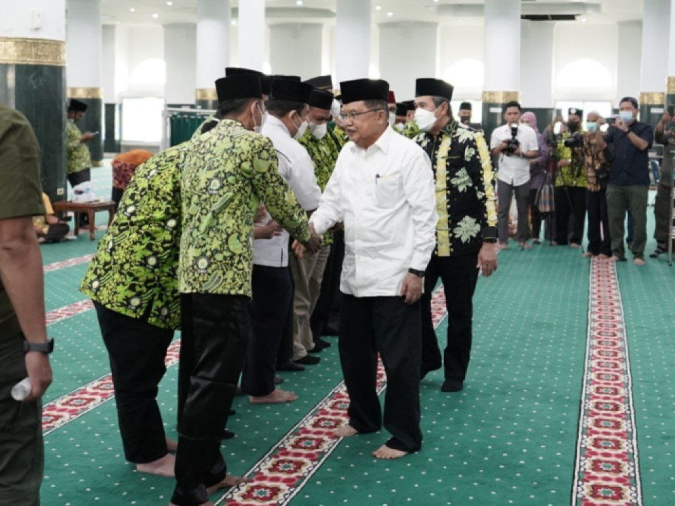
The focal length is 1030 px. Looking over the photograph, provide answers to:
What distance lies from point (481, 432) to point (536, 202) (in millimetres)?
6663

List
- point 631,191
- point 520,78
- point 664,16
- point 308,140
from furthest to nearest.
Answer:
point 520,78 > point 664,16 > point 631,191 > point 308,140

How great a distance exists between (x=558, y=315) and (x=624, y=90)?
2058 centimetres

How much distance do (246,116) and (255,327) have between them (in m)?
1.24

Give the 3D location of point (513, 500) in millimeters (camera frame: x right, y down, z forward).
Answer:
(582, 820, 3395)

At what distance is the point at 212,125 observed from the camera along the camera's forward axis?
12.1ft

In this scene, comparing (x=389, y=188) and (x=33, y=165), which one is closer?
(x=33, y=165)

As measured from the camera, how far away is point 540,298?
758cm

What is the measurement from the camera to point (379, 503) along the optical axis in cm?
335

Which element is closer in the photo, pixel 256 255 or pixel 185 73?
pixel 256 255

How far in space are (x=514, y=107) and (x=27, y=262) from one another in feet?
28.4

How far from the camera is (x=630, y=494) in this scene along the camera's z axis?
346cm

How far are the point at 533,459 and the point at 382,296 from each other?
0.83 meters

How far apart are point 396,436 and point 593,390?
1.44 m

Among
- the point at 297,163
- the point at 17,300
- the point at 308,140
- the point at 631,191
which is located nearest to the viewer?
the point at 17,300

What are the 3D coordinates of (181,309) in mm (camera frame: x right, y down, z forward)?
(-482, 176, 3194)

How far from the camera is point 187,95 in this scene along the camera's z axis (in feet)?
91.1

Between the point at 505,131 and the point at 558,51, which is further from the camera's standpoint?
the point at 558,51

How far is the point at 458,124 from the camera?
4.70m

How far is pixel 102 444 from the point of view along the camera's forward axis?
3916 mm

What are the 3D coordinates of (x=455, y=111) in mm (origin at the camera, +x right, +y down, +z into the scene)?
(3375, -4052, 29286)

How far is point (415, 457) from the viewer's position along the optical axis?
381 centimetres

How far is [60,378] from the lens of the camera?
4.96 m
